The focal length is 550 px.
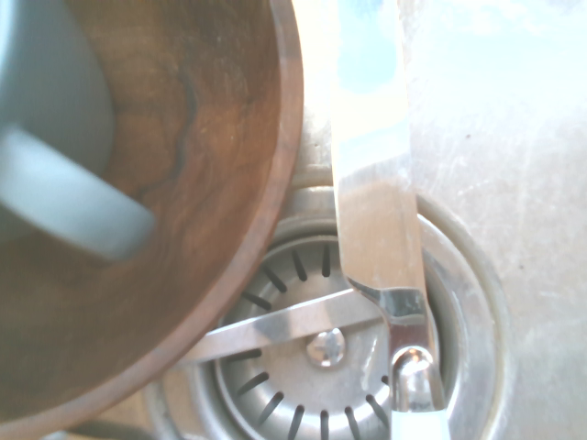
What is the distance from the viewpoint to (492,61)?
205mm

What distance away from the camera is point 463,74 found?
0.672ft

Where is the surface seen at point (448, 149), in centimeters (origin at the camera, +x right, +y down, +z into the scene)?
(5.6, -2.4, 20.3)

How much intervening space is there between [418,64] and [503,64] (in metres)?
0.03

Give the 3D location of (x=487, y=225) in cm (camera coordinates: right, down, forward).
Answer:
(6.9, 0.4, 19.9)

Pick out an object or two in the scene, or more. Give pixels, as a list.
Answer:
- knife (372, 211)
- brown bowl (193, 183)
- drain strainer (315, 367)

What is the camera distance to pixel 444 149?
203 mm

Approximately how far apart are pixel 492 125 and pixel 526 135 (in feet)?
0.04

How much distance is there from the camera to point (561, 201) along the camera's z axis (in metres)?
0.20

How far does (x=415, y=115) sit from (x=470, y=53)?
0.099ft

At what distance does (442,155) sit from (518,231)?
38 millimetres

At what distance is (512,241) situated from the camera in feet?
0.65

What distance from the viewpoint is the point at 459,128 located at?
0.20 m

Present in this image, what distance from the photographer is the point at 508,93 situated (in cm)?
20.3

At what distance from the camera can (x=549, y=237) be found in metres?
0.20
